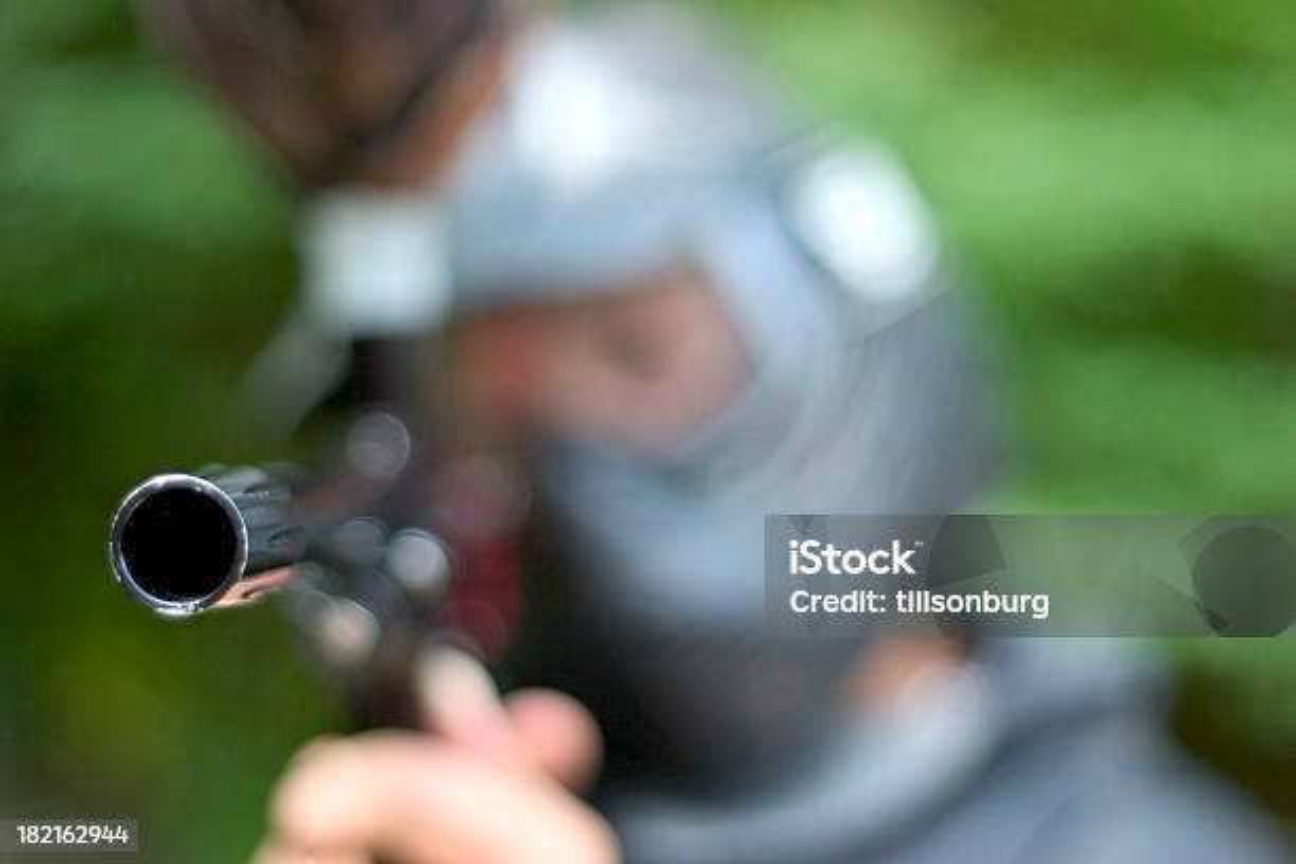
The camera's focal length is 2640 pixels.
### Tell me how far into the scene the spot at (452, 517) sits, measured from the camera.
The distance between the camera and the spot at (452, 517) comes out to 625 millimetres.

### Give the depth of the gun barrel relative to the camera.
The gun barrel is at a depth of 448 millimetres.

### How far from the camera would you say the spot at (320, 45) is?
The spot at (320, 45) has a depth from the camera of 649 millimetres.

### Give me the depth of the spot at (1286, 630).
Relative to the camera, the spot at (1286, 630) sits at a depth of 635 millimetres.

